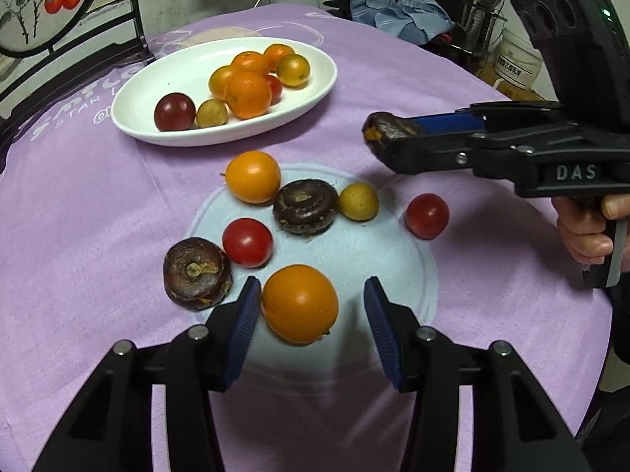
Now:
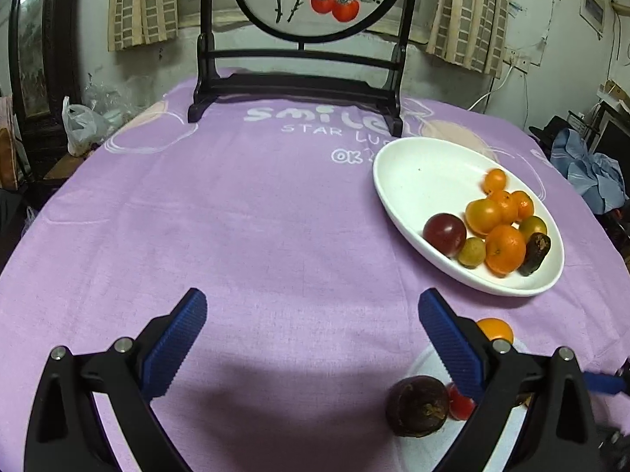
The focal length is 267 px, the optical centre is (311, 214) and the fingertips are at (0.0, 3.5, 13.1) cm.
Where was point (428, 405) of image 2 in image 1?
[192, 266]
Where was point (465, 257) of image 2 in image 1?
[204, 121]
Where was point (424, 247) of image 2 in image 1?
[160, 137]
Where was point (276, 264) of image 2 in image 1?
[63, 229]
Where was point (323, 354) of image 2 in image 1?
[109, 274]
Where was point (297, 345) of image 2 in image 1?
[91, 278]
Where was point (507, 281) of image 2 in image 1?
[261, 118]
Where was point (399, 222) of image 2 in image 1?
[133, 133]
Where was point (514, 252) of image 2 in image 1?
[249, 90]
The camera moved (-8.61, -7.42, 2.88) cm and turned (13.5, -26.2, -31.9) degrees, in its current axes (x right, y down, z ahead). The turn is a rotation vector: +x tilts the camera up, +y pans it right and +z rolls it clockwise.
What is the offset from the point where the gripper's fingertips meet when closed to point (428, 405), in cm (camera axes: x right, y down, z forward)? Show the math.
Same point in image 1: (192, 266)
Lens distortion: too large to triangulate
Depth ~ 11.5 cm
Right of the camera ~ 6.8 cm
Down from the camera ~ 11.3 cm
From the fingertips = (right, down, depth) - fingertips = (6.8, 11.3, 11.5) - (0.0, 3.5, 13.1) = (6.8, 7.8, -1.6) cm
Is that point where the fingertips would close? no
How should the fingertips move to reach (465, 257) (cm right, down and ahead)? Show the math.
Same point in image 1: (204, 121)
Lens distortion: too large to triangulate
Depth ~ 20.3 cm
Right of the camera ~ 13.5 cm
Down from the camera ~ 3.7 cm
From the fingertips = (right, down, depth) - fingertips = (13.5, 3.7, 20.3) - (0.0, 3.5, 13.1) = (13.5, 0.2, 7.2) cm
Is that point where the fingertips would close? no
